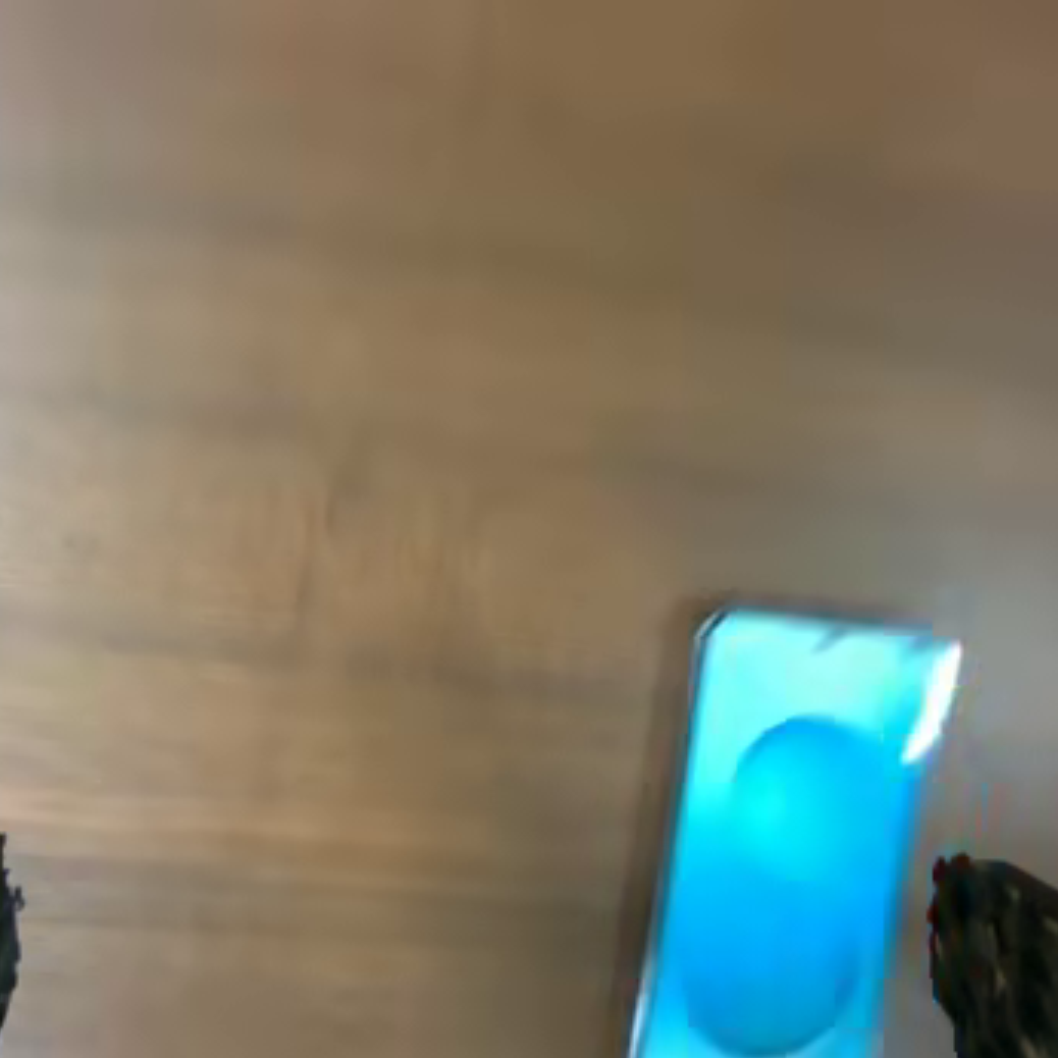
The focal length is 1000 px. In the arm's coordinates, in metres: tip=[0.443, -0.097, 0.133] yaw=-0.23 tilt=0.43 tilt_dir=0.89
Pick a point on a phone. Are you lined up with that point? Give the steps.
Phone: pixel (793, 863)
Going straight down, the gripper lands at: (367, 644)
Gap right in the picture ≈ 0.114 m
Gap up in the picture ≈ -0.060 m
Picture right, in the arm's axes = (cos(yaw), sin(yaw)) = (cos(-0.23), sin(-0.23)) = (0.974, -0.228)
Picture up, in the arm's axes = (-sin(yaw), cos(yaw)) = (0.228, 0.974)
Move = gap right × picture right + gap up × picture up = 0.114 × (0.974, -0.228) + (-0.060) × (0.228, 0.974) = (0.097, -0.084) m
New position = tip + move = (0.443, -0.097) + (0.097, -0.084) = (0.540, -0.181) m
Length of the move = √(0.097² + (-0.084)²) = 0.128 m
Lined up (within 0.02 m)? 0.128 ≥ 0.02, so no
